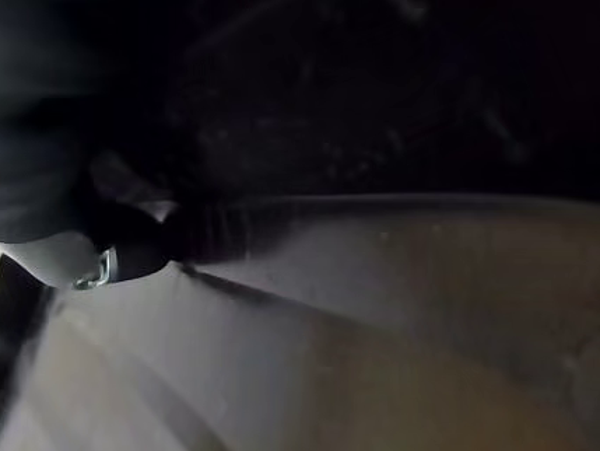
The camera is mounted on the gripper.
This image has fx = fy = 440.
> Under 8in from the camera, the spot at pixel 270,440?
Yes
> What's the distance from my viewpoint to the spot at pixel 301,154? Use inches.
About 3in.
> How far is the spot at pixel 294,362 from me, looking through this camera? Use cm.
It's roughly 9cm from the lens.
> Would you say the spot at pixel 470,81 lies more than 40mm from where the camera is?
Yes
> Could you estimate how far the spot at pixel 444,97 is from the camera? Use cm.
The spot at pixel 444,97 sits about 6cm away.
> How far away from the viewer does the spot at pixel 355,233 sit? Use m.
Maybe 0.09m.
